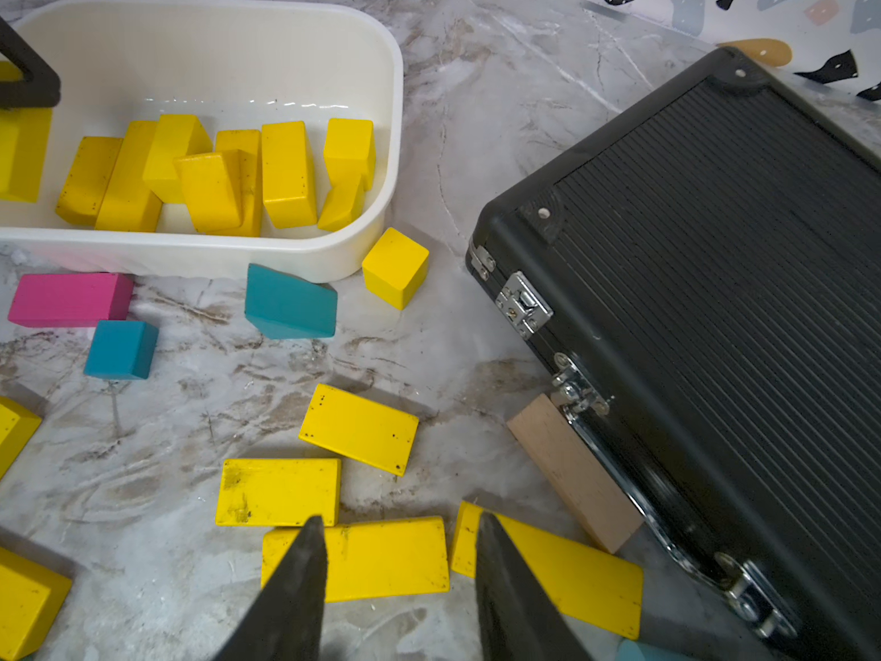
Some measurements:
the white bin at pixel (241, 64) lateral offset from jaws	11.6 cm to the left.
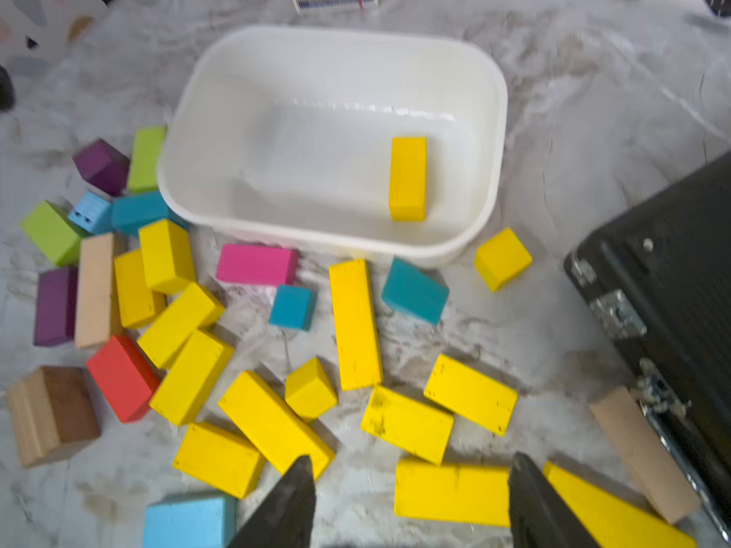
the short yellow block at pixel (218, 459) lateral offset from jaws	13.9 cm to the left.
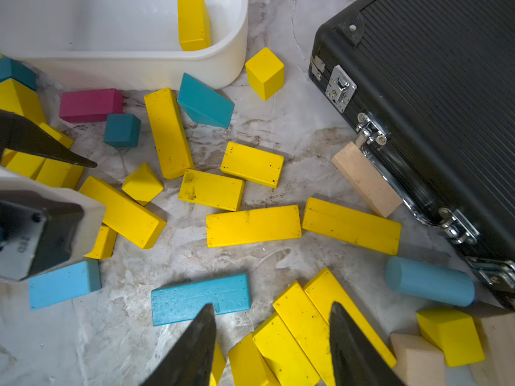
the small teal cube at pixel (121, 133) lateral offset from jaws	16.3 cm to the left.
